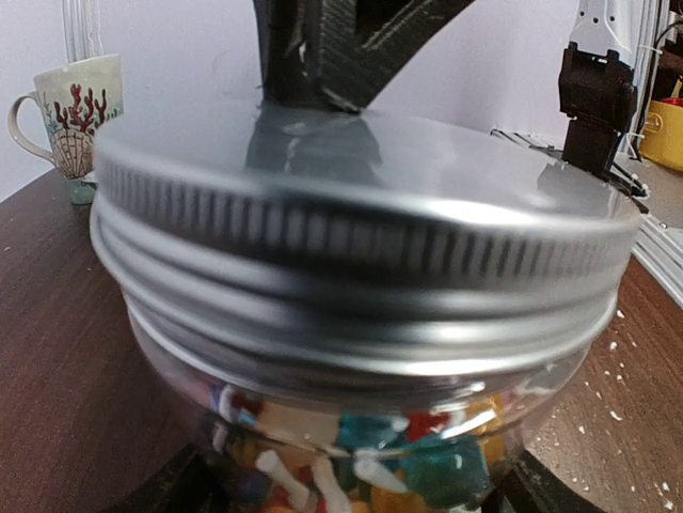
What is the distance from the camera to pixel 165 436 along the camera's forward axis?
4.44 inches

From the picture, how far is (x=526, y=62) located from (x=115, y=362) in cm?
65.7

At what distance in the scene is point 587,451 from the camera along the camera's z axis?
0.106m

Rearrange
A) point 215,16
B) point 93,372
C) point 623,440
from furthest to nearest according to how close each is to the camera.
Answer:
point 215,16 > point 93,372 > point 623,440

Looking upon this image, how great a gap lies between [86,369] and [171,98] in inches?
20.93

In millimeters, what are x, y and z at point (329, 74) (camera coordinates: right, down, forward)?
(-4, -40, 67)

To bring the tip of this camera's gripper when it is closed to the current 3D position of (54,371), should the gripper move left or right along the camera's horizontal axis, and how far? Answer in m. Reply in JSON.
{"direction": "left", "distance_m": 0.145}

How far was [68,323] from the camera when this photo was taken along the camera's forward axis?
0.157 meters

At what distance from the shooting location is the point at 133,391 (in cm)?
12.8

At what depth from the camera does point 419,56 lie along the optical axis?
48.3 cm

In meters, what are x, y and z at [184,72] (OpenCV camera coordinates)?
(-0.272, -0.318, 0.485)

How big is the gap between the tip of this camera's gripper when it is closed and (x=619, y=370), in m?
0.138

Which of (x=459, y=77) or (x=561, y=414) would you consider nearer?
(x=561, y=414)

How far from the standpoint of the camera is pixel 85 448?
102 mm

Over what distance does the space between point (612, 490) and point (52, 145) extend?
1.521ft

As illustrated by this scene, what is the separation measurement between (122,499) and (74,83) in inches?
12.65

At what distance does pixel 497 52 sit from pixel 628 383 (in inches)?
21.33

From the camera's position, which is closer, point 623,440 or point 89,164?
point 623,440

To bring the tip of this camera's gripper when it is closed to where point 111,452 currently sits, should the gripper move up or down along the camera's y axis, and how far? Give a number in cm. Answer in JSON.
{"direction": "down", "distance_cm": 1.7}

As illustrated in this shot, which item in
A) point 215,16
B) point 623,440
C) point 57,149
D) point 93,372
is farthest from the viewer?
point 215,16

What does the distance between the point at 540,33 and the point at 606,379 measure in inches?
22.74

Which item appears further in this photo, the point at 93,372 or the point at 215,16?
the point at 215,16

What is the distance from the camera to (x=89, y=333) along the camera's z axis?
15.3 cm

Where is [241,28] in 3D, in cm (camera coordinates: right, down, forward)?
(-16.8, -36.8, 45.3)

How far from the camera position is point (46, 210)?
28.7 cm

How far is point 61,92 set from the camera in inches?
8.68

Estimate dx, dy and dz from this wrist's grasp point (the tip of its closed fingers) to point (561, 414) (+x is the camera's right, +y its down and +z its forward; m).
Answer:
(0.086, 0.007, 0.029)
